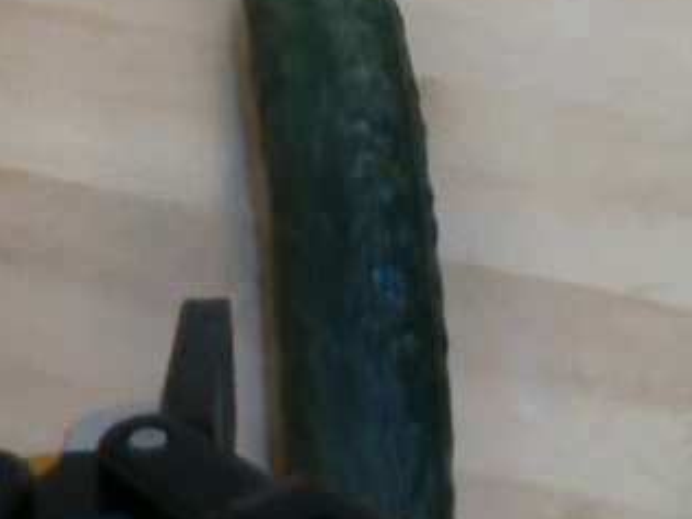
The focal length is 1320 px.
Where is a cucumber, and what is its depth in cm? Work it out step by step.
Location: (358, 292)
Edge pixels: (270, 219), (431, 205)
Size in pixels = sqrt((431 - 270)^2 + (219 - 205)^2) = 162 px
True size ≈ 3.7 cm
Depth = focal length * true size / size in pixels = 1320 * 3.7 / 162 = 30.1 cm
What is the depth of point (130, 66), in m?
0.35
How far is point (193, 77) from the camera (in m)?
0.35
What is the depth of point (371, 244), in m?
0.29
